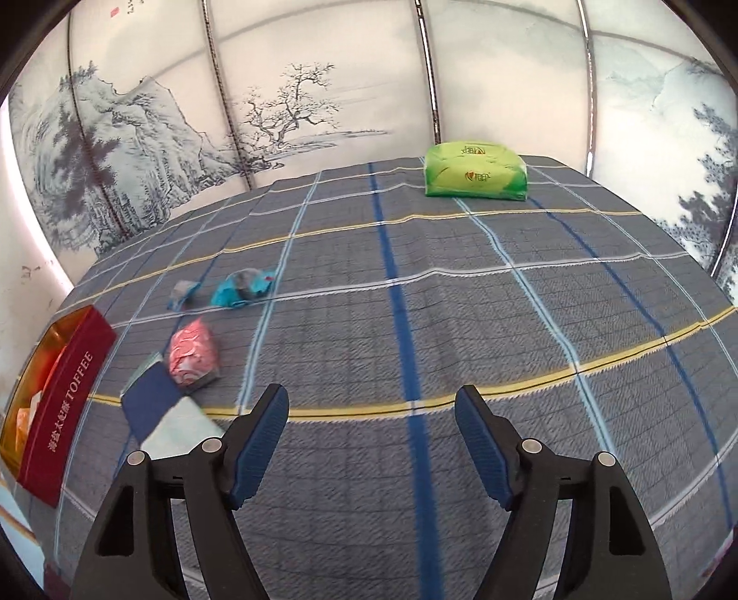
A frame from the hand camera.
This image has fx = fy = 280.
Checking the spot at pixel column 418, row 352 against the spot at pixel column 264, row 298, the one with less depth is the spot at pixel column 418, row 352.
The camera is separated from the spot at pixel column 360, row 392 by 15.5cm.
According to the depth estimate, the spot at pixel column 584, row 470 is 5.7cm from the camera.
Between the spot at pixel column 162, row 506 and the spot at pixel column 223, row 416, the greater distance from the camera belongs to the spot at pixel column 223, row 416.
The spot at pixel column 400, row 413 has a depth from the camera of 14.2cm.
